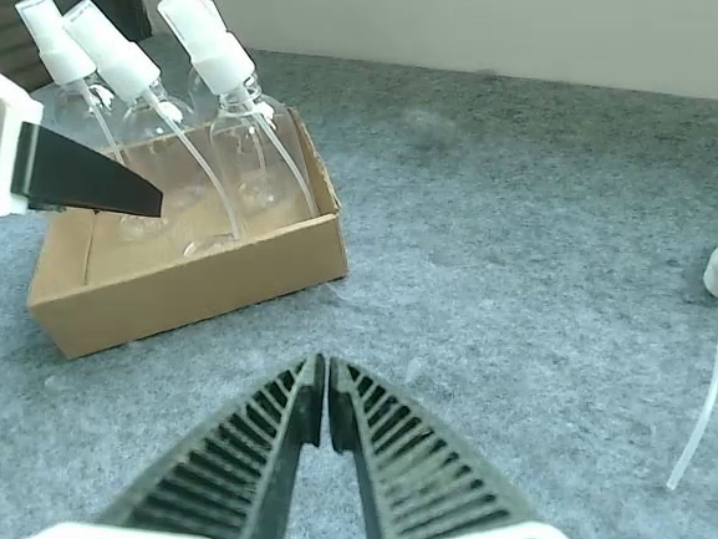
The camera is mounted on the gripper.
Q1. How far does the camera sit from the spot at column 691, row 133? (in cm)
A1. 36.0 cm

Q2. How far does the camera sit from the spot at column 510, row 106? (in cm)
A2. 42.8 cm

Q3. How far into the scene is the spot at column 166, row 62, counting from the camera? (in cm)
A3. 63.2 cm

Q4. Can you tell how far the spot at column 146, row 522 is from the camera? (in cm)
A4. 7.9 cm

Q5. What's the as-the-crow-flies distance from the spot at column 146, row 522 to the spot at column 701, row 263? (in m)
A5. 0.280 m

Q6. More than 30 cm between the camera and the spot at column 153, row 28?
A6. Yes

